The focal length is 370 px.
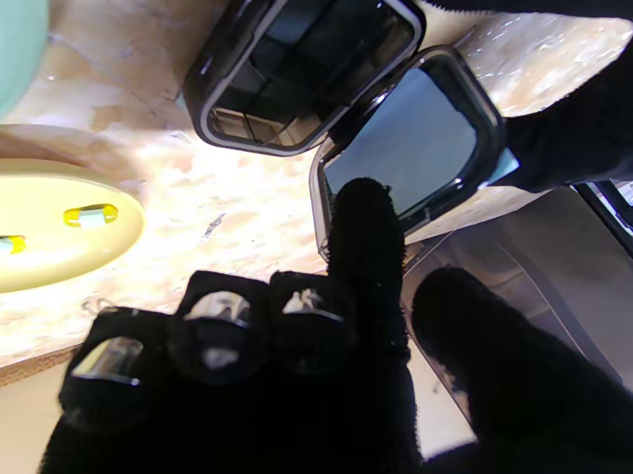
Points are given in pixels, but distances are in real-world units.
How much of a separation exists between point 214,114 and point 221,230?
14.5 centimetres

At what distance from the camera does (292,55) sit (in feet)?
0.39

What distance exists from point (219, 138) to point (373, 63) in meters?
0.06

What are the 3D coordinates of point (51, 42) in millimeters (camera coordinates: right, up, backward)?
(-72, 54, -94)

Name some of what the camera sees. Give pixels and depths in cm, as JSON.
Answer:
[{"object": "pill box", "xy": [302, 70], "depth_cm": 12.7}]

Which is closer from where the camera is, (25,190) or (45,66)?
(45,66)

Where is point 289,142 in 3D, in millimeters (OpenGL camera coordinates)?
(-12, 41, -157)

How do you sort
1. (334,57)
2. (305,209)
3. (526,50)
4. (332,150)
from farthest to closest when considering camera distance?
(305,209)
(526,50)
(332,150)
(334,57)

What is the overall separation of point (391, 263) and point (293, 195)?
17.6 cm

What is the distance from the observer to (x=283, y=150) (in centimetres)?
15.7

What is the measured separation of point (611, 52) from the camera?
25.4cm

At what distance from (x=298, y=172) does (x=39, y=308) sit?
0.21 metres

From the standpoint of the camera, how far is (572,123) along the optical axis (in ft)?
0.41

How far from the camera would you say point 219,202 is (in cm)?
22.2

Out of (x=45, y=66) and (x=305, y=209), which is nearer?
(x=45, y=66)

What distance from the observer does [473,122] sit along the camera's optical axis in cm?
12.0

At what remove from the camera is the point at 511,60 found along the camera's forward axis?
0.21 meters

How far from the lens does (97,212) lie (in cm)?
15.9
